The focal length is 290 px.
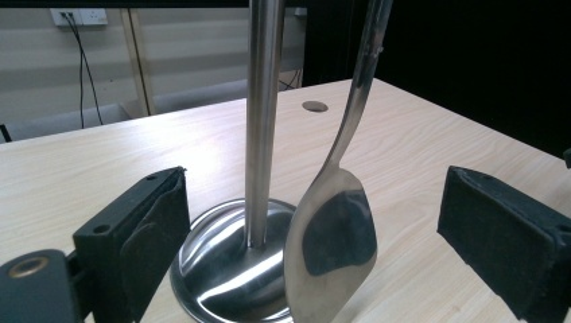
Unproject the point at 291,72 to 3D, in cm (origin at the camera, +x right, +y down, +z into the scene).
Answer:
(4.2, -65.7, 213.8)

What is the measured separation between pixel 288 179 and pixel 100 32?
1202 mm

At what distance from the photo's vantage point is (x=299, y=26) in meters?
1.719

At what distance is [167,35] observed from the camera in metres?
1.310

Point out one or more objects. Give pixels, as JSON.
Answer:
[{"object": "flat steel spatula", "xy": [333, 236]}]

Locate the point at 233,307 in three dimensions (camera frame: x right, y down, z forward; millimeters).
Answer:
(-40, 113, 226)

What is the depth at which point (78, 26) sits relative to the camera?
109.6cm

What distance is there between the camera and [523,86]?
2.819ft

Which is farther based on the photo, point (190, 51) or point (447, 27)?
point (190, 51)

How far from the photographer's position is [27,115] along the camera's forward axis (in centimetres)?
113.6

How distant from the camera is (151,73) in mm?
1350

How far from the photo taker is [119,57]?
1234 millimetres

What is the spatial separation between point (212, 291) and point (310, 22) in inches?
52.65

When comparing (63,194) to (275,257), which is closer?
(275,257)

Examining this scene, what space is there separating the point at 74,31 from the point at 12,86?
11.89 inches

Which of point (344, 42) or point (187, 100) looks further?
point (187, 100)

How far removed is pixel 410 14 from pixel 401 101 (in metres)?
0.666

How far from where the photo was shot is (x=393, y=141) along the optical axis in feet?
1.526
